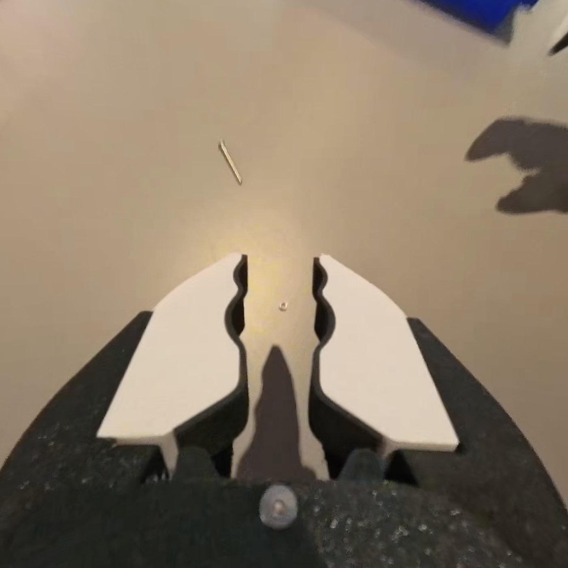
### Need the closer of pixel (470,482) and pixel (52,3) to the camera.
Pixel (470,482).

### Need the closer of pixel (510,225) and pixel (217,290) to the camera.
Pixel (217,290).

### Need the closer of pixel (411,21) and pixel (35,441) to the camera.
Pixel (35,441).

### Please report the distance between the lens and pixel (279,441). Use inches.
7.7 inches.

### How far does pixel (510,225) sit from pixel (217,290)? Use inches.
11.7 inches.

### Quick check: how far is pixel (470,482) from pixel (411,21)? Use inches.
18.0 inches.

